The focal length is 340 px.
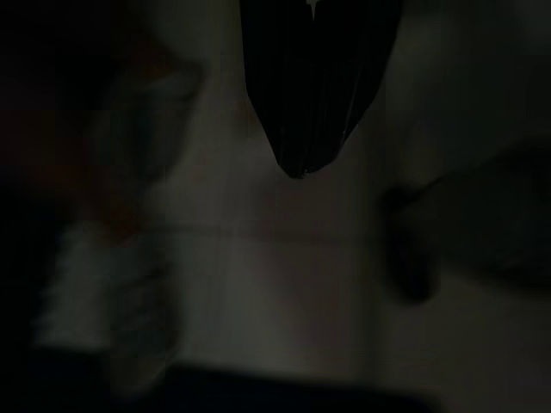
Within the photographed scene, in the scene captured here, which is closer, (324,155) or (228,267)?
(324,155)

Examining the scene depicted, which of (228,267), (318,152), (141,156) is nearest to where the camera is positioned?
(318,152)

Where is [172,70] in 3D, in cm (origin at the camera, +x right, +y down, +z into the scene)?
(-24.6, -33.7, 81.2)

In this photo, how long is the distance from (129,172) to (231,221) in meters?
0.287

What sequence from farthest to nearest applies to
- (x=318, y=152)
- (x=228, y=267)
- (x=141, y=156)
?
(x=141, y=156), (x=228, y=267), (x=318, y=152)

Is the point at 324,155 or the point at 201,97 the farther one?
the point at 201,97

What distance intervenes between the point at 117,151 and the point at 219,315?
1.475 ft

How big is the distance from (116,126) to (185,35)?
0.281m

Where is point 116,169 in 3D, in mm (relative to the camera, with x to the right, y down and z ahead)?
(-359, -96, 770)

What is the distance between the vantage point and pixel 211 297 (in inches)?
24.08

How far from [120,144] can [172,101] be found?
6.09 inches

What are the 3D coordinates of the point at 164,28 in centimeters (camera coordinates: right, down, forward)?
(-28.0, -46.4, 85.9)

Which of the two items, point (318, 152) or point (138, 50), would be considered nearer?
point (318, 152)

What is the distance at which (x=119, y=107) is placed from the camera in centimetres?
80.8

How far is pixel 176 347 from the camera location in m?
0.593

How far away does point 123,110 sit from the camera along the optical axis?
2.635ft

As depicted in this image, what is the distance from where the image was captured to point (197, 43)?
82.5 cm

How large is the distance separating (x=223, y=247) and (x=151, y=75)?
1.544ft

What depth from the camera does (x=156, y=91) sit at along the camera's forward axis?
2.639ft

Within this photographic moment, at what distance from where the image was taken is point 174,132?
0.772 meters

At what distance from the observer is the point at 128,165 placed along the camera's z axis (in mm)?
771

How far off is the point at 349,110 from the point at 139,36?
887 mm

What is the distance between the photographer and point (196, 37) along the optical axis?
2.722ft
